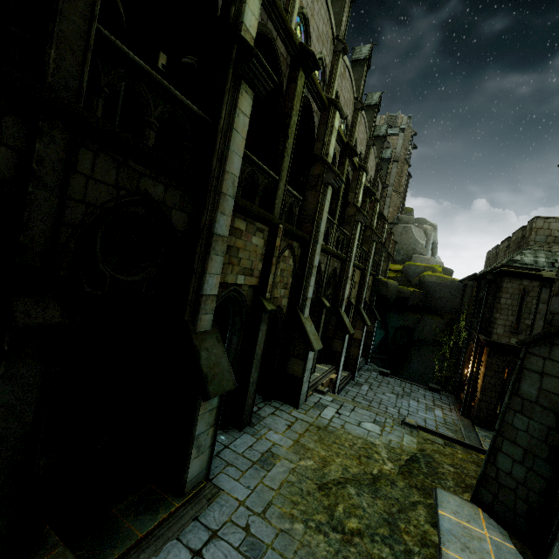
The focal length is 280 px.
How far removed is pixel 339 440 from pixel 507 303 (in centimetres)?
1398

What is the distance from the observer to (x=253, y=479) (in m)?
6.84

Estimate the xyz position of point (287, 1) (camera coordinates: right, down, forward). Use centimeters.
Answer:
(37, -1245, 1251)

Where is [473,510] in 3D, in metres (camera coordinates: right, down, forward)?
(4.72, 5.61, 6.79)

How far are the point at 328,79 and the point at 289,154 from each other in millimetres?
12824

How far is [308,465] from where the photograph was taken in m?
7.77

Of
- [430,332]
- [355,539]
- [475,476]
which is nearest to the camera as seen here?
[355,539]

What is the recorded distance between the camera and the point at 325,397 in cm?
1248

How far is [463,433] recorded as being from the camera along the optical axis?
52.6 feet

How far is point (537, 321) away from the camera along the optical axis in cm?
1565

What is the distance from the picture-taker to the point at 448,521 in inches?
249

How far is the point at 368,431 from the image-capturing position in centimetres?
1019

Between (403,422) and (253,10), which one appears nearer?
(253,10)

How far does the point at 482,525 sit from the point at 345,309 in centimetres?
1282

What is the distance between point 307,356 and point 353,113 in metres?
21.4

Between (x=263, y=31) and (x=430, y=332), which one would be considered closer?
(x=263, y=31)

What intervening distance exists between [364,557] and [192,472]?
374 cm

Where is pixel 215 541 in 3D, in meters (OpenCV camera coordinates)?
(-1.18, 4.84, 5.15)

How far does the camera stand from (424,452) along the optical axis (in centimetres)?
942

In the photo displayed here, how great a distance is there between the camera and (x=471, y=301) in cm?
2500

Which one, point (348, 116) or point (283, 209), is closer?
point (283, 209)

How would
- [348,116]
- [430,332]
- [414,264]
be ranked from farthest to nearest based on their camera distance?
[414,264], [430,332], [348,116]

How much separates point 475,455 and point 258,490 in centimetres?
766
